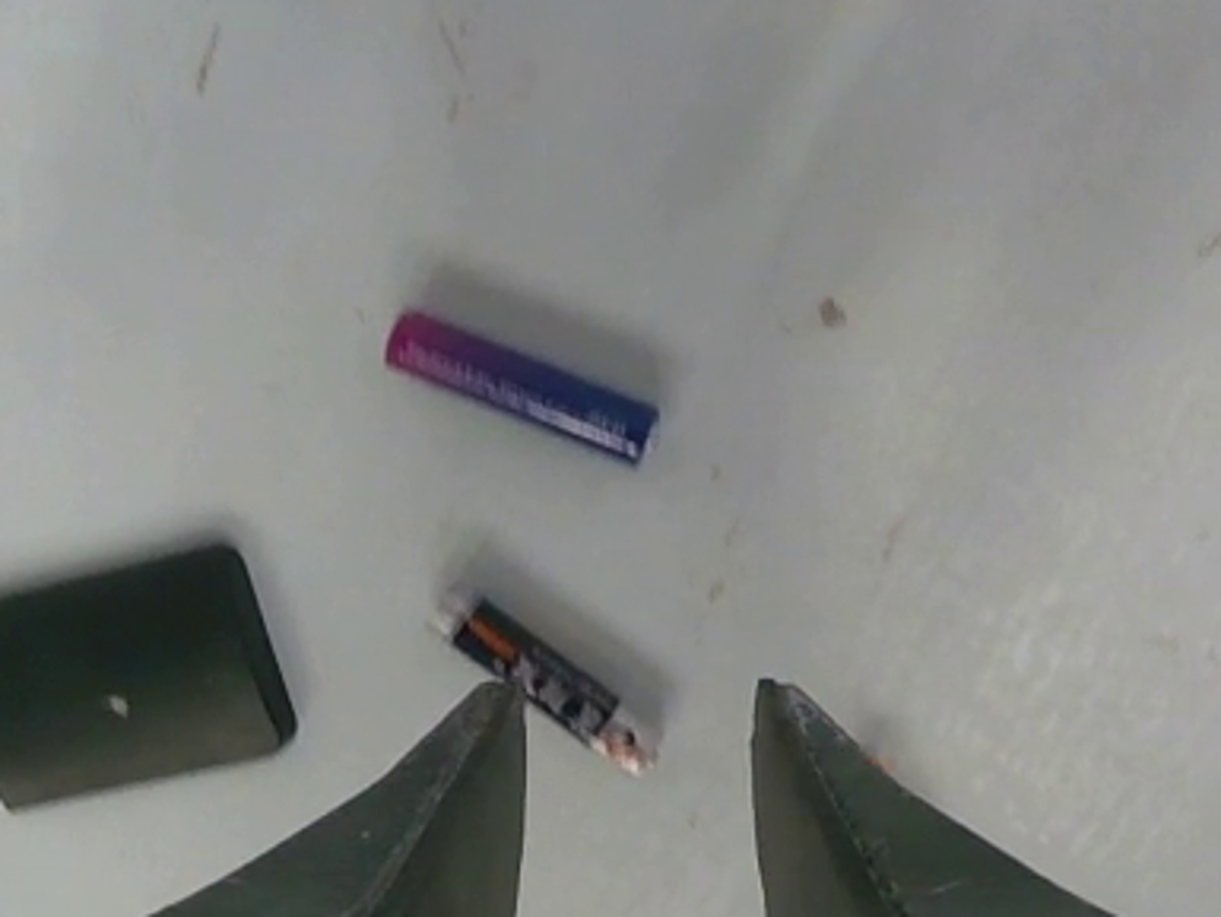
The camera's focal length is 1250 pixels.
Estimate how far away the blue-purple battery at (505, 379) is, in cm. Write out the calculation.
Physical size ≈ 4.3 cm
Edge pixels: (391, 333), (649, 438)
Apparent size = sqrt((649 - 391)^2 + (438 - 333)^2) = 279 px
Distance from the camera = focal length * physical size / apparent size = 1250 * 4.3 / 279 = 19.3 cm
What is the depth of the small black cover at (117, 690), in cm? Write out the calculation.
Physical size ≈ 3.6 cm
Edge pixels: (91, 576), (139, 780)
Apparent size = sqrt((139 - 91)^2 + (780 - 576)^2) = 210 px
Distance from the camera = focal length * physical size / apparent size = 1250 * 3.6 / 210 = 21.4 cm
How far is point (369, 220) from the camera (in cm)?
19.5
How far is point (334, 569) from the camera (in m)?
0.208
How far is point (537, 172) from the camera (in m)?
0.190
